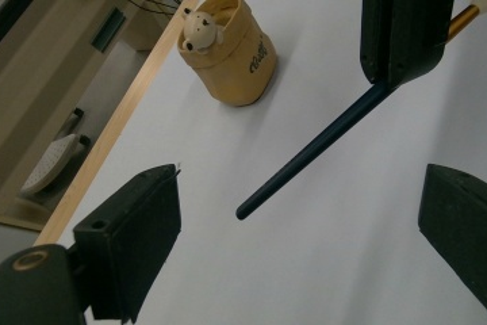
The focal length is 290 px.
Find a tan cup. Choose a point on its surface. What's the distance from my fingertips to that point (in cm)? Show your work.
Where the fingertips would meet: at (294, 181), depth ≈ 11.4 cm
Tan cup: at (229, 56), depth ≈ 25.9 cm
Forward = object depth - fingertip depth = 25.9 - 11.4 = 14.5 cm
Right of the fingertips ≈ -4.5 cm
Down from the fingertips ≈ -10.1 cm
Distance = √(forward² + right² + down²) = √(14.5² + (-4.5)² + (-10.1)²) = 18.2 cm
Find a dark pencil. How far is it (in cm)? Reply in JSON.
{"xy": [314, 145], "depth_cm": 12.8}
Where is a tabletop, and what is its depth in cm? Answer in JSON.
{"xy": [334, 257], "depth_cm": 20.0}
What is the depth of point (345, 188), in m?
0.218
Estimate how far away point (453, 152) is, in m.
0.193
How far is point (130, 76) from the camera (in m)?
1.839
